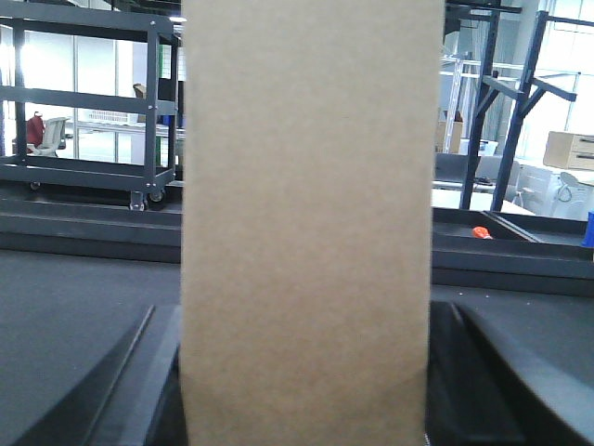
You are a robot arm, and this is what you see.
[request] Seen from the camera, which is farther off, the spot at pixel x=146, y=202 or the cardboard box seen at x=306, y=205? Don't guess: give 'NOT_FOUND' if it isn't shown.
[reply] the spot at pixel x=146, y=202
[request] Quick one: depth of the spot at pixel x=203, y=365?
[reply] 93 mm
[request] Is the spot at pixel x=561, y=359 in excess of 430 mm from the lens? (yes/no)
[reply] yes
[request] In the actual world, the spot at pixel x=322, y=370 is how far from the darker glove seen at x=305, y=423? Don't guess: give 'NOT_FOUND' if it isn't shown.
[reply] NOT_FOUND
